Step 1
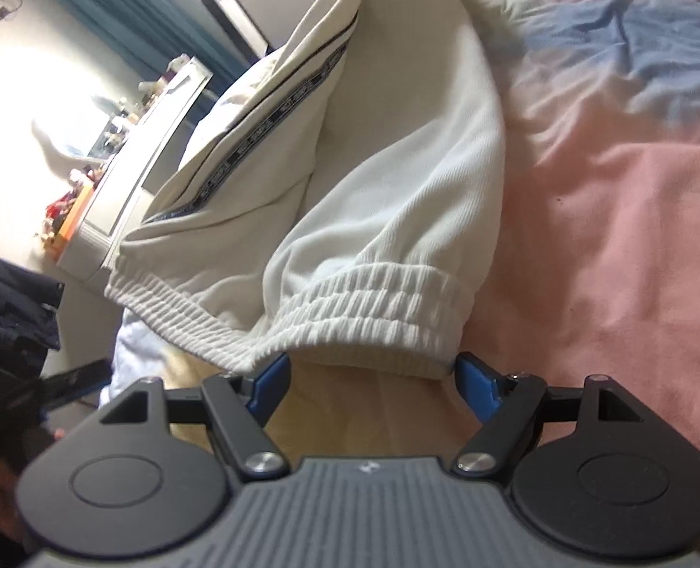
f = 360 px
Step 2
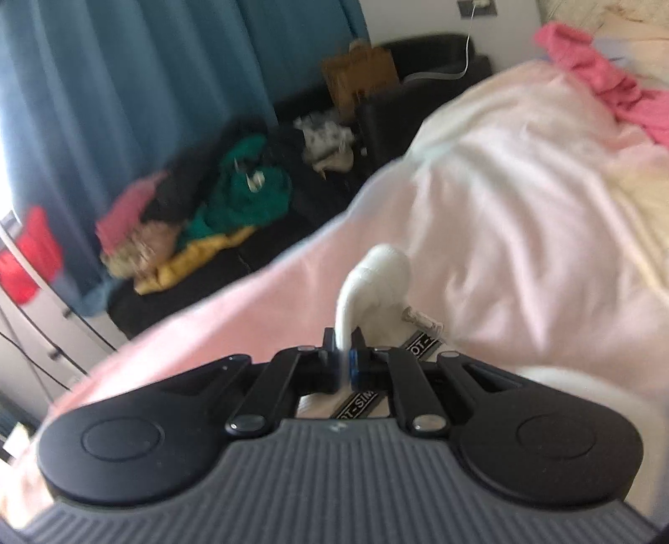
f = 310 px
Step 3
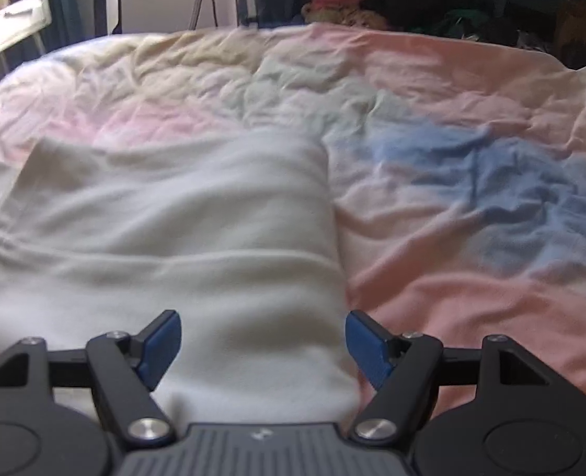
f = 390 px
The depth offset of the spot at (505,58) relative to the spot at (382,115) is 0.09 metres.
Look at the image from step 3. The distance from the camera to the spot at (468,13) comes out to 1.08 metres.
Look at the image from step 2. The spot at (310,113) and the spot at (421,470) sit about 1.45 metres from each other.
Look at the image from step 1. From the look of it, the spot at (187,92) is 1.52 metres from the camera.
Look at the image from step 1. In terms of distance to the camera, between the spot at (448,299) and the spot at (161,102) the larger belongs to the spot at (161,102).
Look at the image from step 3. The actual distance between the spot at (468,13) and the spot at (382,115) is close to 1.04 metres.
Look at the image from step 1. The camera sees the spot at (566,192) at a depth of 0.18 metres.
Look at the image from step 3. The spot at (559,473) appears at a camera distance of 0.04 metres.
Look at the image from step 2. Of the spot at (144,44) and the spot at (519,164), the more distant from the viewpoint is the spot at (144,44).
